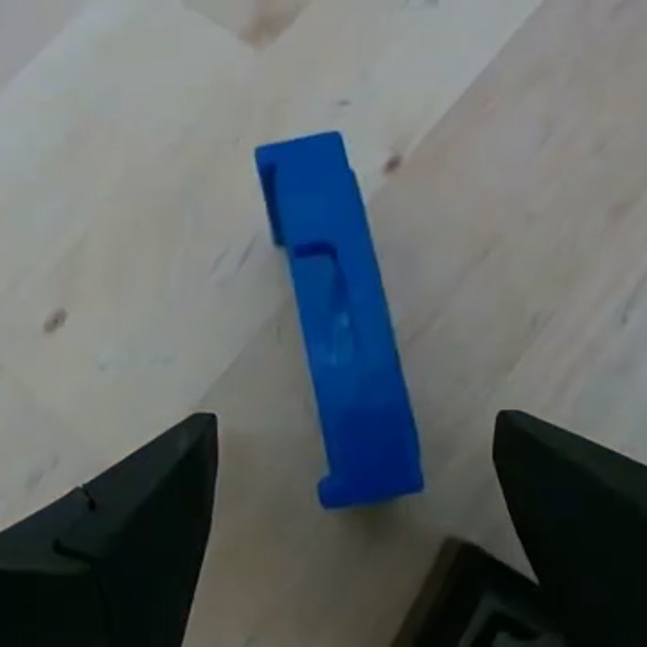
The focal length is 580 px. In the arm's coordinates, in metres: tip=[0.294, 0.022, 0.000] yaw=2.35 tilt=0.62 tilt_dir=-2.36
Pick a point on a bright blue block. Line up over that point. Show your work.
Bright blue block: at (340, 324)
Spot straight below the gripper: (353, 431)
Offset right in the image ≈ -0.004 m
Offset up in the image ≈ 0.014 m
Image right, in the arm's axes = (cos(yaw), sin(yaw)) = (cos(2.35), sin(2.35)) = (-0.703, 0.711)
Image up, in the arm's axes = (-sin(yaw), cos(yaw)) = (-0.711, -0.703)
Move = offset right · image right + offset up · image up = -0.004 · (-0.703, 0.711) + 0.014 · (-0.711, -0.703) = (-0.007, -0.013) m
New position = tip + move = (0.294, 0.022) + (-0.007, -0.013) = (0.287, 0.009) m
Length of the move = √((-0.007)² + (-0.013)²) = 0.015 m
Lined up before moving (within 0.02 m)? 0.015 < 0.02, so yes
